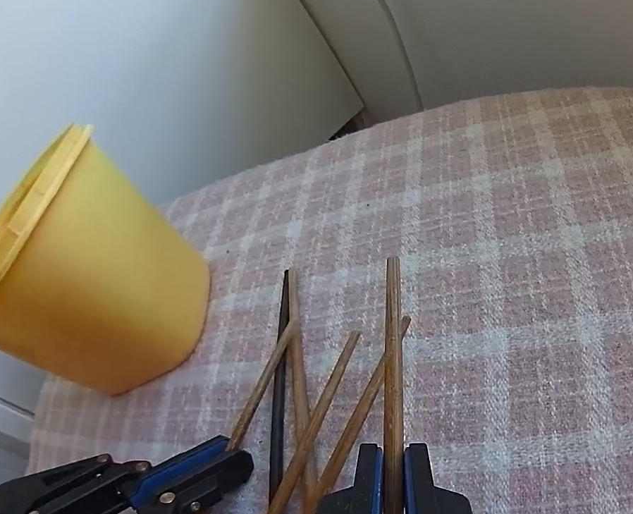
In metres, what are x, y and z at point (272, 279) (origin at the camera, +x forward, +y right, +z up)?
(0.260, -0.026, -0.013)

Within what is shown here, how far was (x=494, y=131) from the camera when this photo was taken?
0.241 metres

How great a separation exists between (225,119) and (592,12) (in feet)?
1.330

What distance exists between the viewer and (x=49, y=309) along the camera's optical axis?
0.648ft

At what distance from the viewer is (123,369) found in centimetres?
25.4

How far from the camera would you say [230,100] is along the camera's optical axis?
50.1cm

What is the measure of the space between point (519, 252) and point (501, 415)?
3.06 inches

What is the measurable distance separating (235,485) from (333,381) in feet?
0.225

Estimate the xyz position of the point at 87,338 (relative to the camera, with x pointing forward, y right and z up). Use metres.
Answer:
(0.222, -0.134, -0.039)

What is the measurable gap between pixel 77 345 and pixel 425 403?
0.646 ft

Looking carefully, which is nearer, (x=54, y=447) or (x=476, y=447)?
(x=476, y=447)

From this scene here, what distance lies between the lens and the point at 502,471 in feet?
0.431

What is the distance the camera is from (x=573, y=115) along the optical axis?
0.218 m

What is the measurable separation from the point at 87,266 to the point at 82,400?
17.5cm

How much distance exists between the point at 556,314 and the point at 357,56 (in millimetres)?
451

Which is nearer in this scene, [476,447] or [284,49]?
[476,447]

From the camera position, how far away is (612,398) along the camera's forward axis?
124mm

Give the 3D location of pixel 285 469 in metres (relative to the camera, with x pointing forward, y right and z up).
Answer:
(0.179, -0.017, -0.094)

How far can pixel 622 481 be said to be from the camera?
104 mm

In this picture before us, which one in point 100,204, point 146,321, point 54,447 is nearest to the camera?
point 100,204

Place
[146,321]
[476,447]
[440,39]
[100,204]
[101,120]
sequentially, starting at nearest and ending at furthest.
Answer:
[476,447] < [100,204] < [146,321] < [440,39] < [101,120]

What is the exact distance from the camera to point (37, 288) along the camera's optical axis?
186 mm

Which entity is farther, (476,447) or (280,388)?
(280,388)
